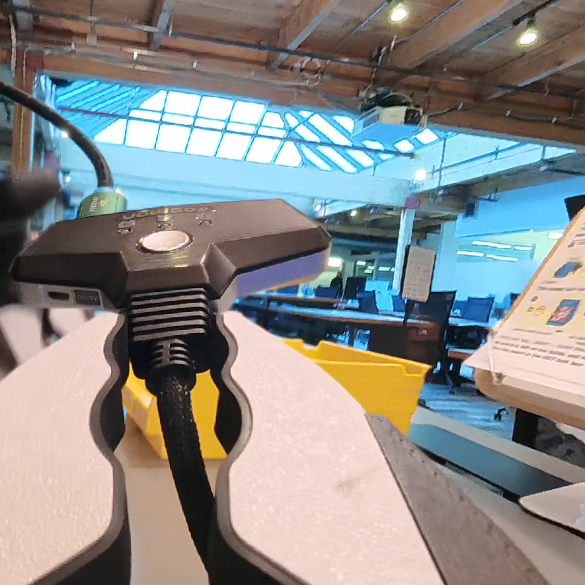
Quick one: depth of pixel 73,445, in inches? around 3.1 in
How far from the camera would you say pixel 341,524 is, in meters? around 0.074 m
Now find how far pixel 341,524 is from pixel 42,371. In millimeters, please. around 61 mm
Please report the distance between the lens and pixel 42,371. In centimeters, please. around 9.5 cm
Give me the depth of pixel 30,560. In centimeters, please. around 5.9 cm
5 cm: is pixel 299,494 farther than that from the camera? yes
